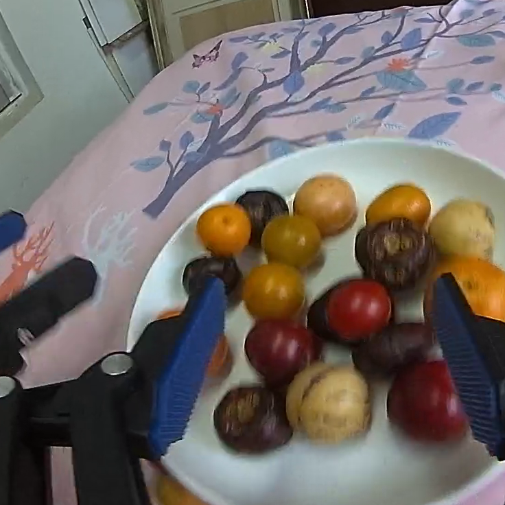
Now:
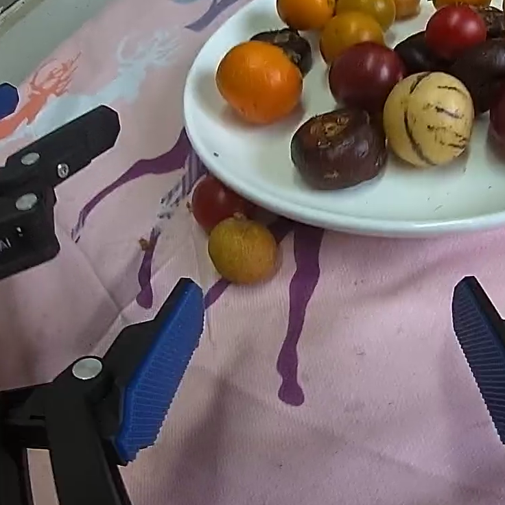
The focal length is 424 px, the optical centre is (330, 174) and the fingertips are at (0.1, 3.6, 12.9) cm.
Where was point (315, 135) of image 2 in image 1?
[230, 416]
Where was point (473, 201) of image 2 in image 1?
[370, 481]
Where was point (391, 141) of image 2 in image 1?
[293, 426]
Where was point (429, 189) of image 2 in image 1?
[332, 461]
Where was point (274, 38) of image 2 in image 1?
[209, 265]
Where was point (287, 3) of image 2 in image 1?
[207, 238]
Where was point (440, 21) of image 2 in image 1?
[343, 305]
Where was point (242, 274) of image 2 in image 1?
out of view
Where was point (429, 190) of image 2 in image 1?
[332, 461]
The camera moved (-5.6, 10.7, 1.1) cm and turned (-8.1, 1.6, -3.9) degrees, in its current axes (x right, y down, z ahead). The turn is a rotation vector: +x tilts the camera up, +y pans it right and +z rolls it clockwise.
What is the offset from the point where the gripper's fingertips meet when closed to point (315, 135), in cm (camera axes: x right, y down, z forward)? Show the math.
Match in image 1: (230, 416)
Lens distortion: too large to triangulate
Estimated depth ≈ 18.2 cm
Right of the camera = (x - centre x) × depth / focal length = (315 - 330) × 18.2 / 424 = -0.6 cm
Down from the camera = (y - centre y) × depth / focal length = (135 - 174) × 18.2 / 424 = -1.7 cm
From the fingertips = (right, down, depth) - fingertips = (-0.6, -1.7, 18.2) - (0.1, 3.6, 12.9) = (-0.7, -5.3, 5.3) cm
Between the fingers? no
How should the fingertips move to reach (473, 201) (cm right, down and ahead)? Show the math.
Match in image 1: (370, 481)
Lens distortion: too large to triangulate
Estimated depth ≈ 16.8 cm
Right of the camera ≈ 5.9 cm
Down from the camera ≈ 1.1 cm
From the fingertips = (right, down, depth) - fingertips = (5.9, 1.1, 16.8) - (0.1, 3.6, 12.9) = (5.8, -2.5, 3.9) cm
Between the fingers? no
